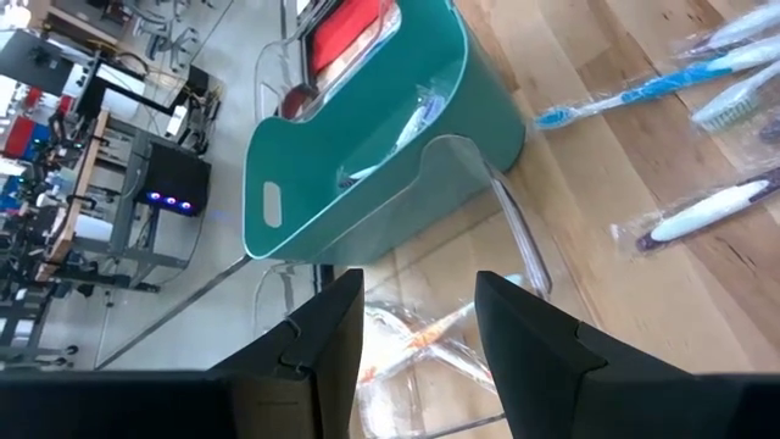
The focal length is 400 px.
Query: Along the approach vector, what's the offset from the TCP to the teal-green bin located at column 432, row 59?
Result: 34.0 cm
Query: Which direction, left or right, aligns the end effector with the teal-green bin?
Result: right
Query: Relative to where the hand is now, is the toothbrush located at column 757, row 54 left or right?
Result: right
Query: how far do I still have to push forward to be even with the toothbrush located at column 757, row 54
Result: 15.6 cm
Query: How much do I need to move up or down, in my own frame, to center the gripper on the toothbrush located at column 757, row 54?
Result: up 7.0 cm
